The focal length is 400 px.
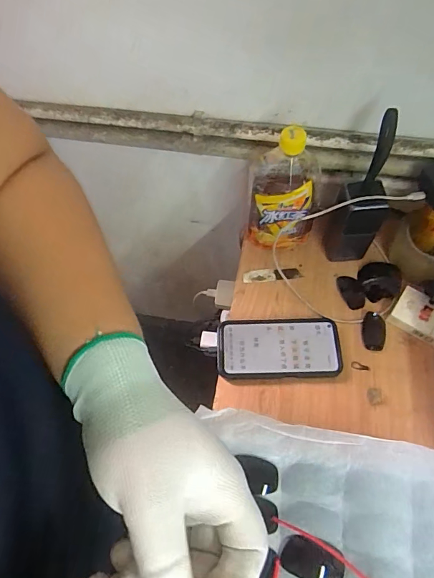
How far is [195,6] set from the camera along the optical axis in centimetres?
46.7

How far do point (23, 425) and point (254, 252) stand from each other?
454 mm

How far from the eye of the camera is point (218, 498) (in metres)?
0.21

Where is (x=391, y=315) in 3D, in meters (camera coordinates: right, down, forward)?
(0.243, 0.036, 0.562)

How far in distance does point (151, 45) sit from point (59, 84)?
5.55 inches

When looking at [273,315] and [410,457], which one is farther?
[273,315]

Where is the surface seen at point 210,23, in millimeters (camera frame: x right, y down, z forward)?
(-8, -310, 470)

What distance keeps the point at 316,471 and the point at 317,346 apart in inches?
7.56

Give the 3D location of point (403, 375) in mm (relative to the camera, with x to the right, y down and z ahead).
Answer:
(251, 116, 543)

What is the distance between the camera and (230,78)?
0.52 metres

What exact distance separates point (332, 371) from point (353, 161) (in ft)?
0.95

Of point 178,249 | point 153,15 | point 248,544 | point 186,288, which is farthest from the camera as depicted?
point 186,288

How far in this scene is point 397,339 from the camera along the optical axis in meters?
0.56

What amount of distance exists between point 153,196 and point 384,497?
0.60 meters

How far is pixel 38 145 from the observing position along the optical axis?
0.31m

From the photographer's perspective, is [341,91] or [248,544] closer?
[248,544]

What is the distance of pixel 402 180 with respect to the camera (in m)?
0.58

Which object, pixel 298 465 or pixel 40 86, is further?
pixel 40 86

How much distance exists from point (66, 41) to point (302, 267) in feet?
1.43

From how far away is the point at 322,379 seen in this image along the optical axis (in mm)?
538

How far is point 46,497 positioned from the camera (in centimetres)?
22.9

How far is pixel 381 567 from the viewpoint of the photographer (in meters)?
0.36

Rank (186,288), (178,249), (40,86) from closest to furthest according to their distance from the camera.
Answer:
(40,86) < (178,249) < (186,288)
